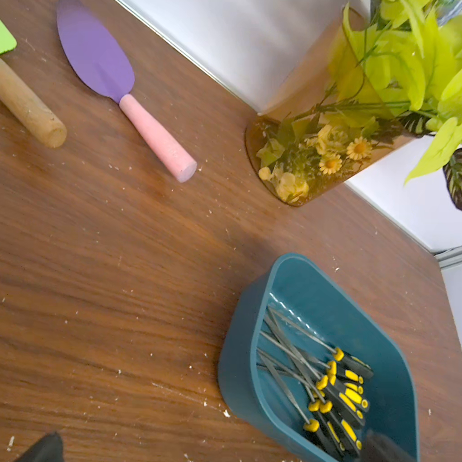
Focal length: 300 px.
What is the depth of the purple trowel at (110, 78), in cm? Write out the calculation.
Actual size ~ 21.5 cm
Edge pixels: (58, 1), (181, 181)
Size in the image = sqrt((181 - 58)**2 + (181 - 1)**2) = 218 px
Depth = focal length * actual size / size in the image = 300 * 21.5 / 218 = 29.6 cm
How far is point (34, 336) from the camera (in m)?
0.217
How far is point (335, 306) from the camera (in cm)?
35.7
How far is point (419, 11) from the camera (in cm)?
23.9
